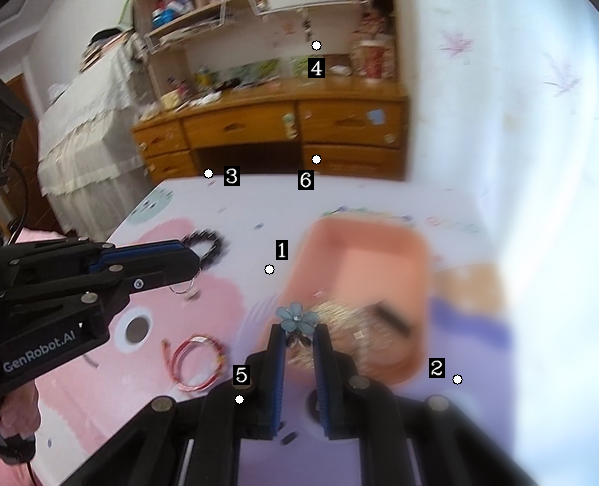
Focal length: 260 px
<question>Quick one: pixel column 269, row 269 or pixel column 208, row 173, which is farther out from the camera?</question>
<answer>pixel column 208, row 173</answer>
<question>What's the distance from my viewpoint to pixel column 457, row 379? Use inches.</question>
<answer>7.2 inches</answer>
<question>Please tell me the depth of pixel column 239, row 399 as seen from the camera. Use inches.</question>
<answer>2.6 inches</answer>
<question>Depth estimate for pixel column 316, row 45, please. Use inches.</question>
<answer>39.6 inches</answer>
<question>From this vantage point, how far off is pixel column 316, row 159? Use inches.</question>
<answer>34.9 inches</answer>
